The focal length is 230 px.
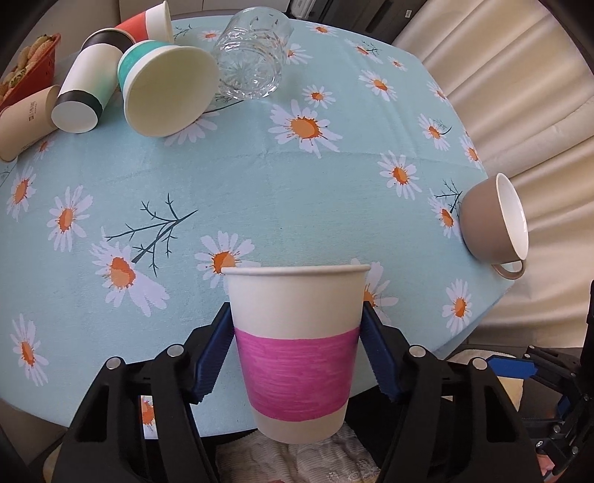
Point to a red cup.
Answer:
[148,24]

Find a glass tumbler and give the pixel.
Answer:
[252, 55]

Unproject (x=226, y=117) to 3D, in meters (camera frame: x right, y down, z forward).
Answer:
(-0.060, -0.109, 0.164)

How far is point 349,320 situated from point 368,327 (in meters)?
0.014

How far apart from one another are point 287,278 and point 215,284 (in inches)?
3.05

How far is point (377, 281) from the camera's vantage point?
0.566 feet

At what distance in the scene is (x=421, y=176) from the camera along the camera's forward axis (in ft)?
0.710

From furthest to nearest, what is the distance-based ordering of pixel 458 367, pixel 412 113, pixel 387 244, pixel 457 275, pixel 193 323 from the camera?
pixel 412 113 → pixel 457 275 → pixel 387 244 → pixel 193 323 → pixel 458 367

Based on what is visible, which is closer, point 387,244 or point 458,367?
point 458,367

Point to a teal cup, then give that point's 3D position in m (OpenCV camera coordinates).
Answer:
(167, 88), at (-0.089, -0.107, 0.108)

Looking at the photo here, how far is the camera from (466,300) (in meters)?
0.204

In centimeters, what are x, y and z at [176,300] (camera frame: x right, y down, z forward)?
(-7.7, 3.3, 12.9)

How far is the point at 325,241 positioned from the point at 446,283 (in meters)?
0.141

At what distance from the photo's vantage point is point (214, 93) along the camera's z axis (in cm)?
14.1

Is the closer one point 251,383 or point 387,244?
point 251,383

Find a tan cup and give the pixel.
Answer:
(26, 117)

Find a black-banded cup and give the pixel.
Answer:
(84,94)

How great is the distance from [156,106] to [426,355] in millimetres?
206

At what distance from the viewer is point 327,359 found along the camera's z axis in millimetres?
84

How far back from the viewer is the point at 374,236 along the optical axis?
180mm

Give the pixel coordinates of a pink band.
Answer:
(294, 352)

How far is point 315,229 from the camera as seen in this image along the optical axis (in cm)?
16.6

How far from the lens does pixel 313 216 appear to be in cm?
16.7
